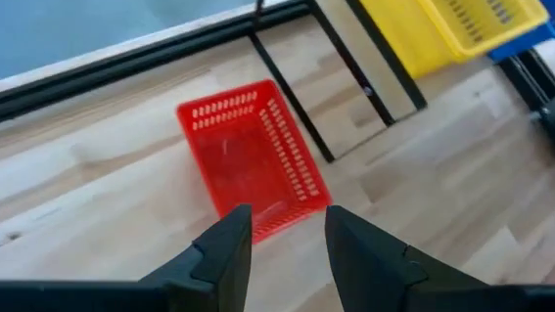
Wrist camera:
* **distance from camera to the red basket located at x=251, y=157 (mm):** 377
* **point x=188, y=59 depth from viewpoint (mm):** 394
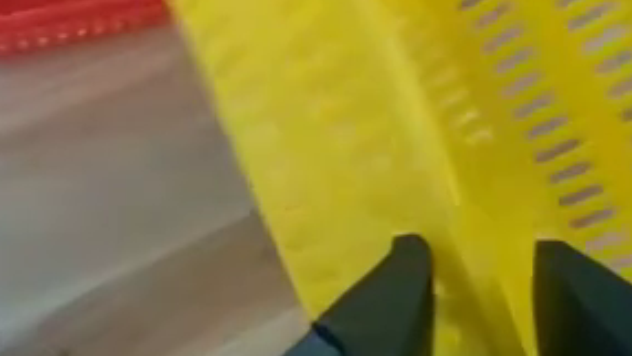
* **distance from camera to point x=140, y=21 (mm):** 311
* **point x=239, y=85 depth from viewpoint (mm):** 169
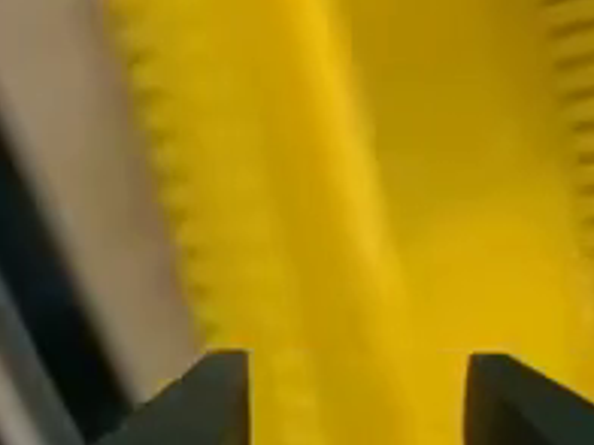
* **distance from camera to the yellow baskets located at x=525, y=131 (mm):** 230
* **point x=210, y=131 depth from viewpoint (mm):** 153
